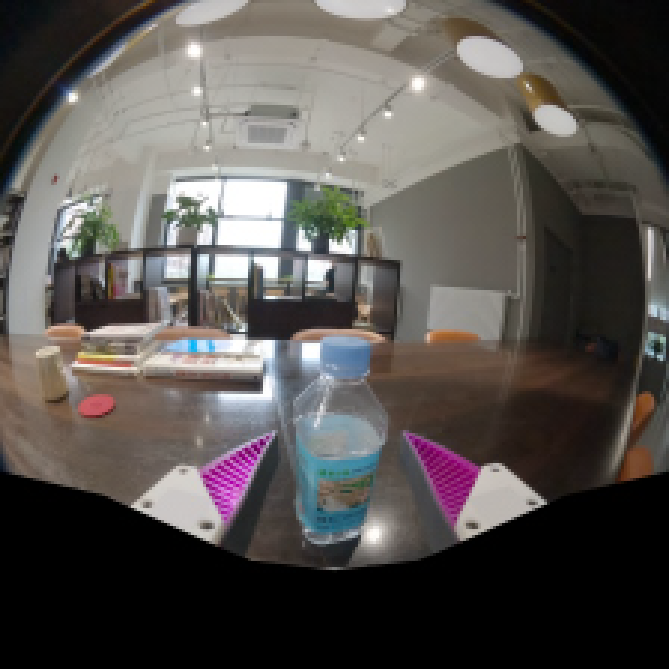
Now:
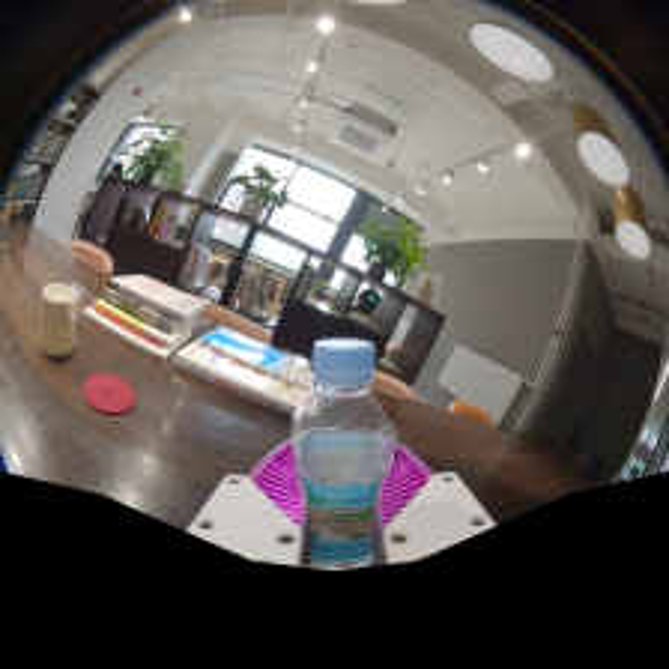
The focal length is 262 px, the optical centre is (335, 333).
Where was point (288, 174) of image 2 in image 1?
[214, 193]
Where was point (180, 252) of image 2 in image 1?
[140, 300]
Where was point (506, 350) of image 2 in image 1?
[479, 273]
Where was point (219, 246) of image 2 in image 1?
[177, 284]
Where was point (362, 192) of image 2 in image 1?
[292, 181]
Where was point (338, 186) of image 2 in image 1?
[268, 185]
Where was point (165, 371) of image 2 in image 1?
[140, 383]
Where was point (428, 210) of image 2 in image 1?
[360, 173]
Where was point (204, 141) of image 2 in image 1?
[130, 195]
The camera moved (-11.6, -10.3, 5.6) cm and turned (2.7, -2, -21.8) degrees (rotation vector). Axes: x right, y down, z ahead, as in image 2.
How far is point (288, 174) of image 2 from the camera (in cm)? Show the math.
In image 1: (214, 193)
Lens distortion: too large to triangulate
Estimated depth ≈ 551.8 cm
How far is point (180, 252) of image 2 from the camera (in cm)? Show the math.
In image 1: (140, 300)
Lens distortion: too large to triangulate
Estimated depth ≈ 138.0 cm
